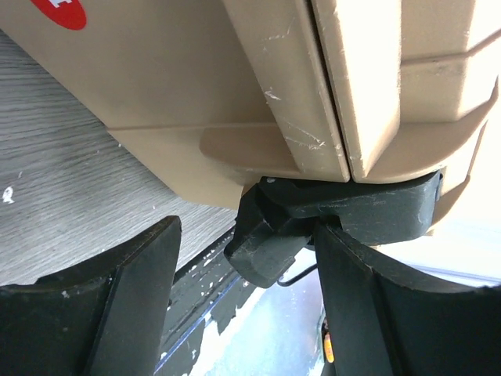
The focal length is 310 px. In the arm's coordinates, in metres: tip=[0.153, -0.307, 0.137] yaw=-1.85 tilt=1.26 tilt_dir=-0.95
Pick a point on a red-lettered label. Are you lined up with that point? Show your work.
Red-lettered label: at (66, 13)
Where the gripper would land if lowered straight down: (246, 224)
Gap right in the image ≈ -0.052 m
Gap up in the image ≈ 0.090 m
Image right, in the arm's axes = (cos(yaw), sin(yaw)) = (cos(-1.85), sin(-1.85)) = (-0.276, -0.961)
Image up, in the arm's axes = (-sin(yaw), cos(yaw)) = (0.961, -0.276)
Move = gap right × image right + gap up × image up = -0.052 × (-0.276, -0.961) + 0.090 × (0.961, -0.276) = (0.101, 0.025) m
New position = tip + move = (0.153, -0.307) + (0.101, 0.025) = (0.254, -0.282) m
Distance to move = √(0.101² + 0.025²) = 0.104 m
Lined up (within 0.02 m)? 0.104 ≥ 0.02, so no
